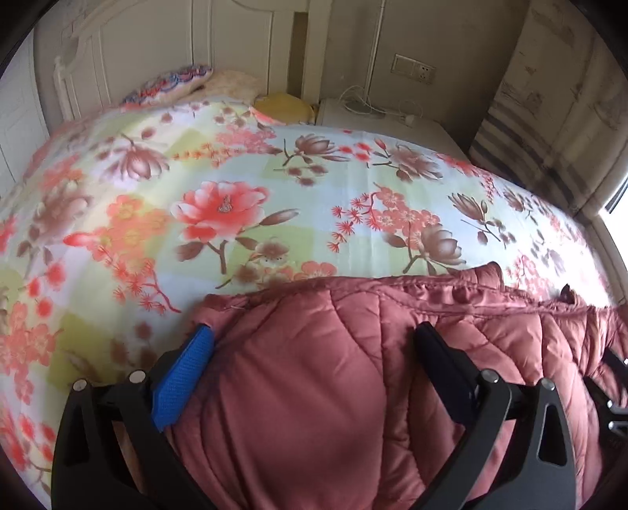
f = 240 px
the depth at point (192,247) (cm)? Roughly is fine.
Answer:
Close to 17 cm.
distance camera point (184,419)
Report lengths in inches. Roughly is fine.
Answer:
It's about 3 in away.
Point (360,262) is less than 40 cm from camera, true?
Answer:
yes
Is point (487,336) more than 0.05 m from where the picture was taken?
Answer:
yes
